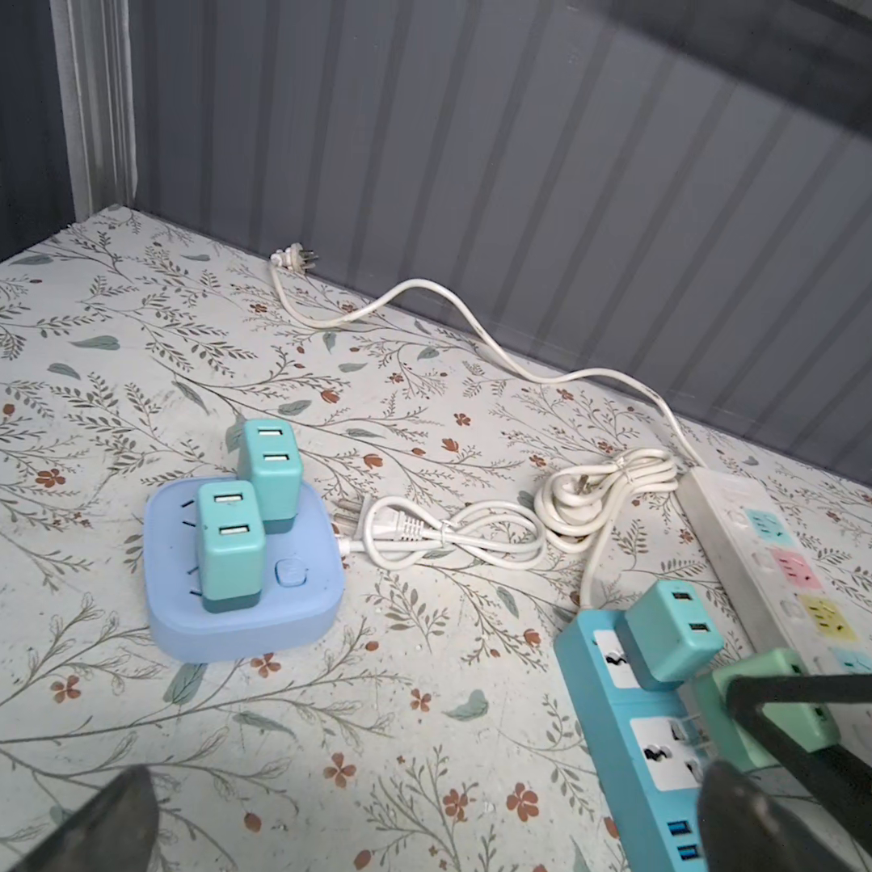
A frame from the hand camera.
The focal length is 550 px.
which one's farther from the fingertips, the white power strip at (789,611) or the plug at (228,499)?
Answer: the white power strip
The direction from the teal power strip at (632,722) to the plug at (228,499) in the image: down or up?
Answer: up
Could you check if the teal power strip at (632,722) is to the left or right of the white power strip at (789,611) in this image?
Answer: left
